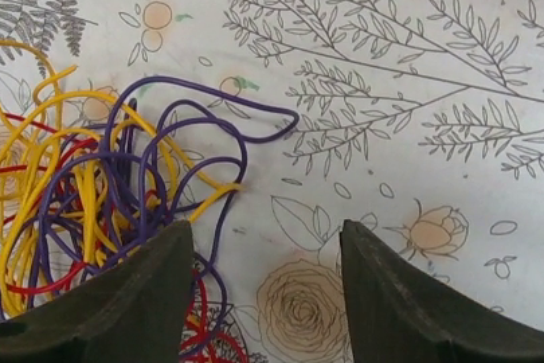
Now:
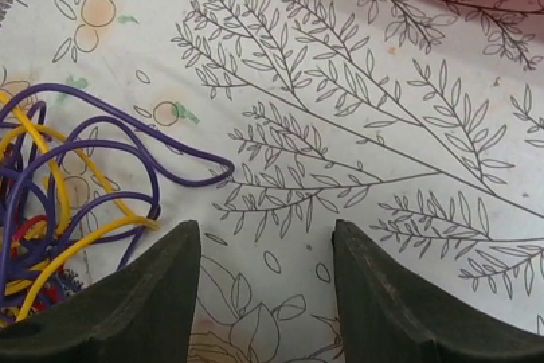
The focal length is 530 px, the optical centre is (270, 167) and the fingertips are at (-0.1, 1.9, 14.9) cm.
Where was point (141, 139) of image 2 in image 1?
[214, 113]
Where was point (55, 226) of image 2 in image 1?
[166, 195]
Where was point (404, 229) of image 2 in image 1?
[448, 140]
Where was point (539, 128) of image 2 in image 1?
out of view
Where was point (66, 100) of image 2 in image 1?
[147, 93]
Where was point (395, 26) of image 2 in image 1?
out of view
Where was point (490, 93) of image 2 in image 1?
[499, 11]
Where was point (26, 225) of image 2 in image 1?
[145, 197]
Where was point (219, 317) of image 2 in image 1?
[307, 246]
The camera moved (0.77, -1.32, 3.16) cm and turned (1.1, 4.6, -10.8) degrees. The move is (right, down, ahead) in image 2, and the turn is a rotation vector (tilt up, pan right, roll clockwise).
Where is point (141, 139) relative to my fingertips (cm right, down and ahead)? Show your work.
Match in image 1: (214, 113)
Lens distortion: small
Without the rotation = (214, 113) rotated by (-1.1, -4.6, 10.8) degrees = (181, 109)
Parallax in x = 181 - 141 = 40 px
Pixels from centre = 181 - 270 = -89 px
Depth = (focal length * move right - pixels from centre * move ahead) / parallax = (530 * 0.77 - (-89) * 3.16) / 40 = (408.1 - (-281.24)) / 40 = 689.34 / 40 = 17.2 cm
Right of the camera = (x - centre x) * depth / focal length = (141 - 270) * 17.2 / 530 = -4.2 cm
Down from the camera = (y - centre y) * depth / focal length = (139 - 167) * 17.2 / 530 = -0.9 cm
Offset = (right, down, depth) - fingertips = (-4.2, -0.9, 17.2) - (-0.1, 1.9, 14.9) = (-4.1, -2.8, 2.3) cm
Is that point where the fingertips would close? no
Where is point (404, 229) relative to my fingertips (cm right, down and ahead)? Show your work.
Match in image 1: (448, 140)
Lens distortion: small
Without the rotation = (448, 140) rotated by (-1.1, -4.6, 10.8) degrees = (403, 180)
Parallax in y = 180 - 229 = -49 px
Pixels from centre = 180 - 167 = 13 px
Depth = (focal length * move down - pixels from centre * move ahead) / parallax = (530 * (-1.32) - 13 * 3.16) / (-49) = (-699.6 - 41.08) / (-49) = -740.68 / (-49) = 15.1 cm
Right of the camera = (x - centre x) * depth / focal length = (404 - 270) * 15.1 / 530 = 3.8 cm
Down from the camera = (y - centre y) * depth / focal length = (229 - 167) * 15.1 / 530 = 1.8 cm
Offset = (right, down, depth) - fingertips = (3.8, 1.8, 15.1) - (-0.1, 1.9, 14.9) = (3.9, -0.1, 0.2) cm
Is that point where the fingertips would close? maybe
